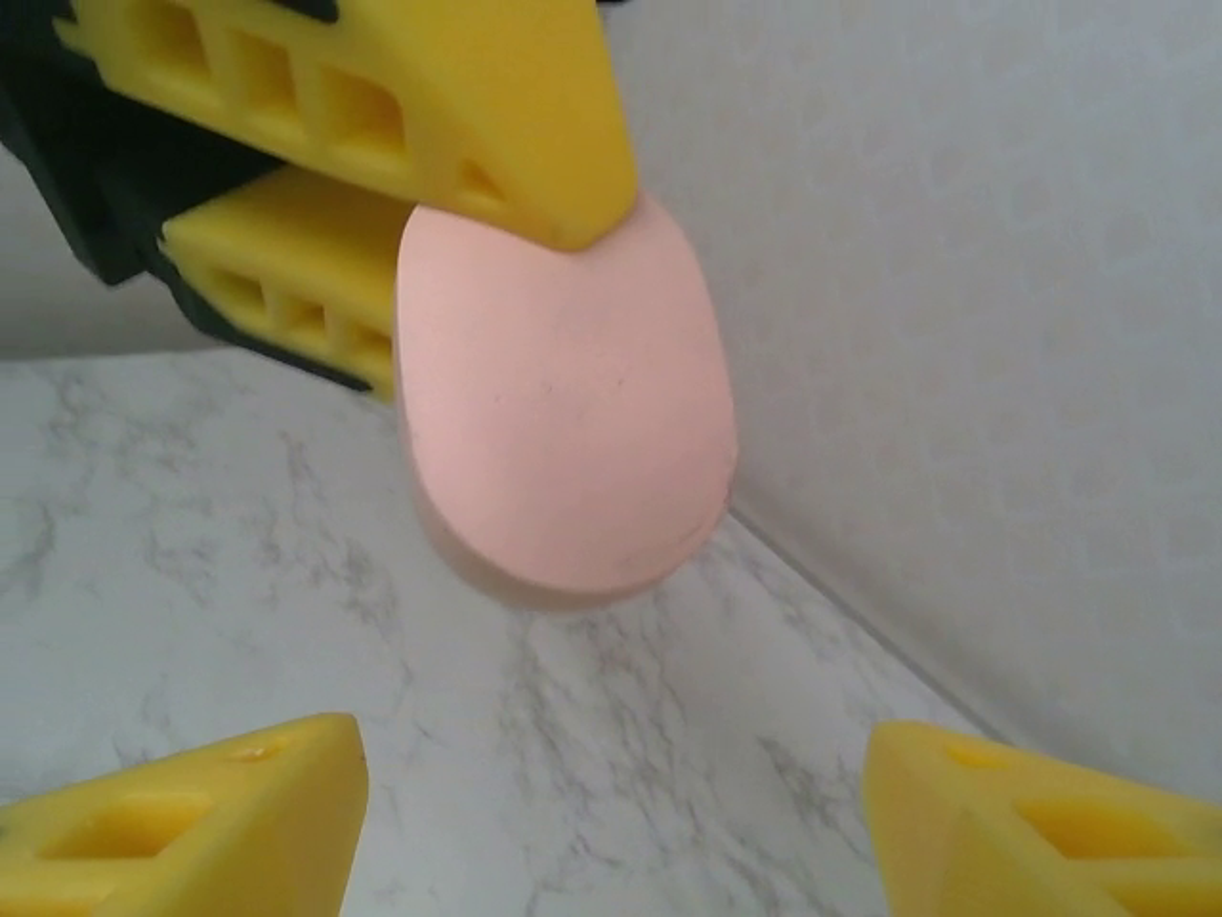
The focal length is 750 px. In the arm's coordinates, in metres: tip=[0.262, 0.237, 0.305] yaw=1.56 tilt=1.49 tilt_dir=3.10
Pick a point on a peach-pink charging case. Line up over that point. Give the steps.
Peach-pink charging case: at (566, 405)
Where the gripper would land: below the picture
Error right in the picture ≈ -0.017 m
Error up in the picture ≈ 0.014 m
Picture right, in the arm's axes = (cos(yaw), sin(yaw)) = (cos(1.56), sin(1.56)) = (0.011, 1.000)
Picture up, in the arm's axes = (-sin(yaw), cos(yaw)) = (-1.000, 0.011)
Move = error right × picture right + error up × picture up = -0.017 × (0.011, 1.000) + 0.014 × (-1.000, 0.011) = (-0.014, -0.017) m
New position = tip + move = (0.262, 0.237) + (-0.014, -0.017) = (0.248, 0.220) m
Distance to move = √((-0.014)² + (-0.017)²) = 0.022 m
Lined up already (within 0.02 m)? 0.022 ≥ 0.02, so no
